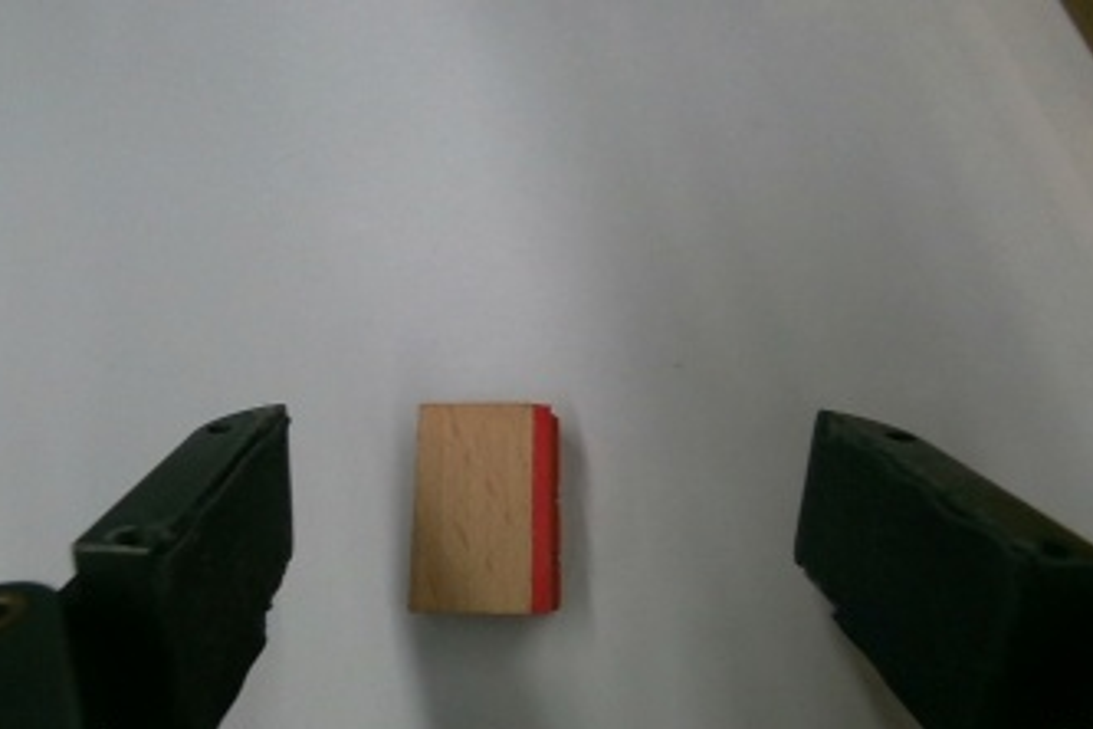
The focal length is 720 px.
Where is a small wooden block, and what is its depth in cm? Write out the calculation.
Location: (484, 507)
Opposite edges: (485, 405), (485, 612)
Size in the image = 612 - 405 = 207 px
Actual size ≈ 3.5 cm
Distance = focal length · actual size / size in the image = 720 · 3.5 / 207 = 12.2 cm
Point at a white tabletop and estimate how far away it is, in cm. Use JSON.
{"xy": [274, 198], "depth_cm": 15.8}
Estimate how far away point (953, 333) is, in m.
0.14
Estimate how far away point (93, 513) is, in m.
0.14
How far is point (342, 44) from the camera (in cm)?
16.8
